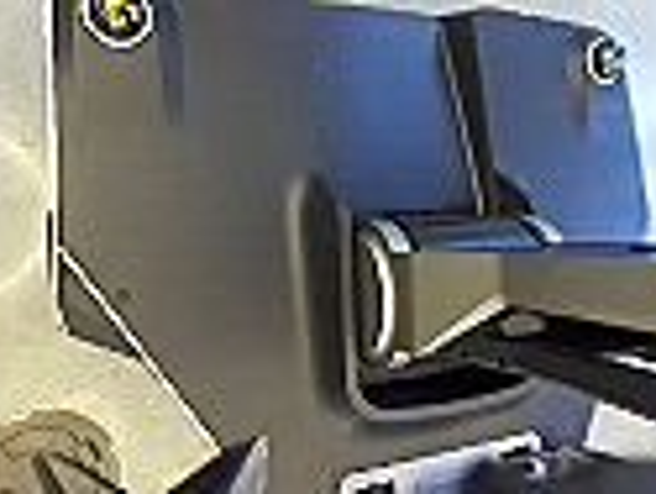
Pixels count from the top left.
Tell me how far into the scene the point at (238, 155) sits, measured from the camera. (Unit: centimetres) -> 41.8 cm
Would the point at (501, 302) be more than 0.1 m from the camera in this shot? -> Yes
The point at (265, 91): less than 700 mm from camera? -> Yes
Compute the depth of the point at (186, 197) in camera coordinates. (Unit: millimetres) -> 401 mm
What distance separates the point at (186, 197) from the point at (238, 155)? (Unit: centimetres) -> 5.9 cm
